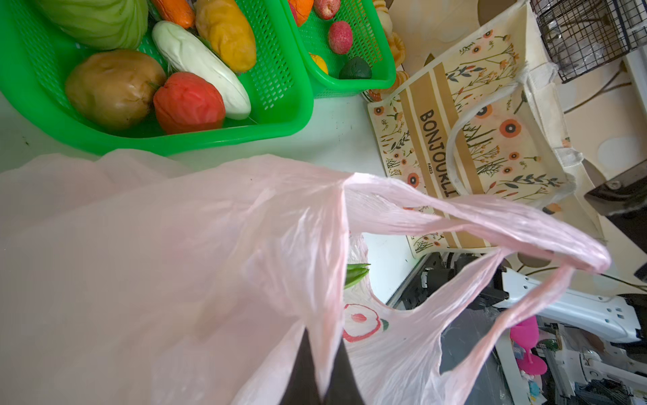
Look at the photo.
Of pixel x=286, y=95 and pixel x=349, y=107, the one with the larger depth is pixel x=349, y=107.
Given pixel x=269, y=91 and pixel x=364, y=64, the farther one from the lens is pixel x=364, y=64.
The vector from pixel x=349, y=107 to pixel x=364, y=64 has a length of 8 centimetres.
Measured from the camera, pixel x=449, y=179 is 45 centimetres away.
Relative to the camera, pixel x=203, y=81 sits at a depth of 24 centimetres.
Looking through the camera, pixel x=458, y=159 is about 43 centimetres away.
